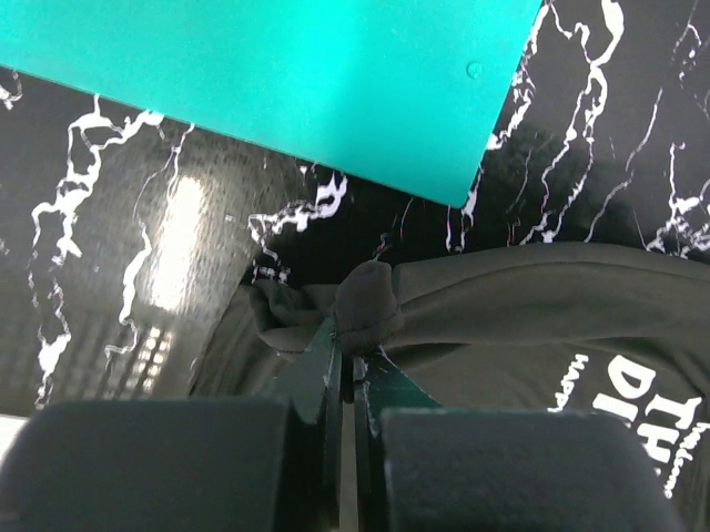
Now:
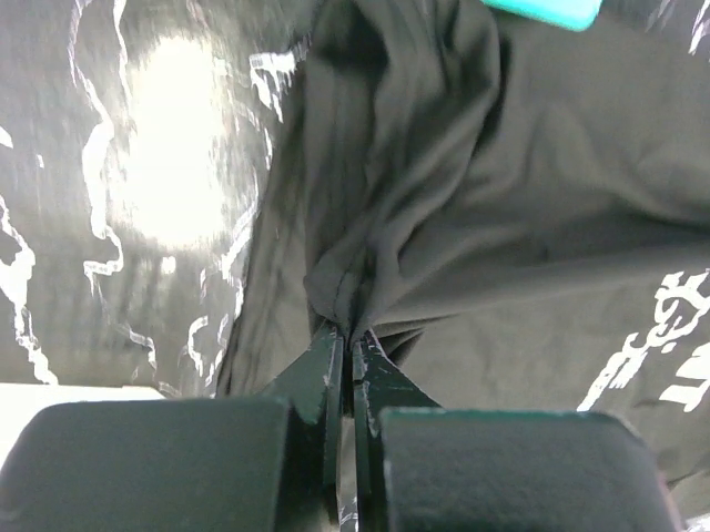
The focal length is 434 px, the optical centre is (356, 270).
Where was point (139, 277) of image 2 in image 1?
[144, 358]
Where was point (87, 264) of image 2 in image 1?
[107, 346]
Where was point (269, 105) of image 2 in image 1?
[257, 241]
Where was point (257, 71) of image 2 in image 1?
[252, 220]
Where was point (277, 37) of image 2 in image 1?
[268, 204]
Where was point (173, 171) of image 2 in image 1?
[185, 282]
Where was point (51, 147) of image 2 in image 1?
[106, 260]
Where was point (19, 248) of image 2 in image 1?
[62, 331]
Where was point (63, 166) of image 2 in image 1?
[111, 273]
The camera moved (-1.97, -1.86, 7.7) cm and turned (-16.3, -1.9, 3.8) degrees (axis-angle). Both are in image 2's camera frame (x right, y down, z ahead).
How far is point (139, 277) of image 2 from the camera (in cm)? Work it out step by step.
Same point in image 1: (144, 358)
Lens distortion: small
Without the rotation = (144, 358) rotated by (16.3, 1.9, -3.8) degrees = (168, 246)
Shift in y = 246 - 277 = -31 px
Pixels from centre = 246 - 270 = -24 px
Depth = (focal length × move down - pixels from centre × move ahead) / shift = (434 × (-1.86) - (-24) × 7.7) / (-31) = (-807.24 - (-184.8)) / (-31) = -622.44 / (-31) = 20.1 cm
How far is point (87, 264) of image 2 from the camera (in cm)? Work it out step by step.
Same point in image 1: (107, 346)
Lens distortion: small
Without the rotation = (107, 346) rotated by (16.3, 1.9, -3.8) degrees = (130, 237)
Shift in x = 130 - 87 = 43 px
Pixels from centre = 130 - 356 = -226 px
Depth = (focal length × move right - pixels from centre × move ahead) / shift = (434 × (-1.97) - (-226) × 7.7) / 43 = (-854.98 - (-1740.2)) / 43 = 885.22 / 43 = 20.6 cm
